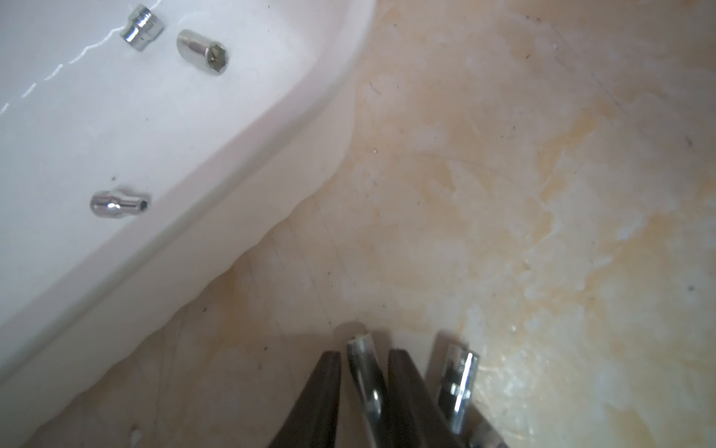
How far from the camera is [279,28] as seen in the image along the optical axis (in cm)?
13.2

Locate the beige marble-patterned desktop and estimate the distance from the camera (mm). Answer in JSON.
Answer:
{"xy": [543, 195], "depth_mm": 114}

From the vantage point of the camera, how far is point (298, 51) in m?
0.129

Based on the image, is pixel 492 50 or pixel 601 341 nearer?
pixel 601 341

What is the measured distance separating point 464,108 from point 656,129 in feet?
0.292

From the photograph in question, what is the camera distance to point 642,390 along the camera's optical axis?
0.096 metres

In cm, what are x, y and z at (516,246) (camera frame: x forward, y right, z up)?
(10.9, 6.7, -1.1)

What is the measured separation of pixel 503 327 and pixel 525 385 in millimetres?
21

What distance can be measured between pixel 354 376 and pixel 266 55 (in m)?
0.149

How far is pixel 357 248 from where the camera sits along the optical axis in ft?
0.368

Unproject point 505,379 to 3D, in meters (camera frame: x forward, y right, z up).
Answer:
(0.099, 0.057, -0.058)

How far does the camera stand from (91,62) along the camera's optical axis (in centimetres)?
13.3

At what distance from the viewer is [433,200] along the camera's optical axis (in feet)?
0.378

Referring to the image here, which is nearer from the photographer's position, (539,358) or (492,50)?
(539,358)

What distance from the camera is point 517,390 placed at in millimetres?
98

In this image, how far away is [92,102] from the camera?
13.0cm

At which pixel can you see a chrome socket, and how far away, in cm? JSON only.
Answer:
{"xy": [368, 391], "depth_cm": 9.6}

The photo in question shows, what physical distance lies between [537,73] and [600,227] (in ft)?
0.250
